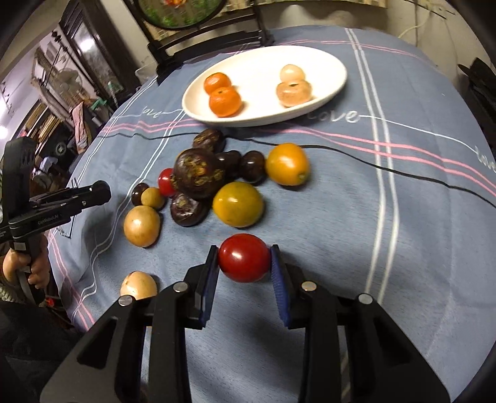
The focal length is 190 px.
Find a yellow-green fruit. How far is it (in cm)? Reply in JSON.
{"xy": [238, 203], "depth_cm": 14.8}
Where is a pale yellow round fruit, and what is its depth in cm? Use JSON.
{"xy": [142, 221], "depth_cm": 17.7}
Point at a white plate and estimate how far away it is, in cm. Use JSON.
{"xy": [254, 70], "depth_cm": 29.8}
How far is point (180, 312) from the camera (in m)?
0.064
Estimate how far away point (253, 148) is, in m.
0.208
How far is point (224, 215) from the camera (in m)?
0.154
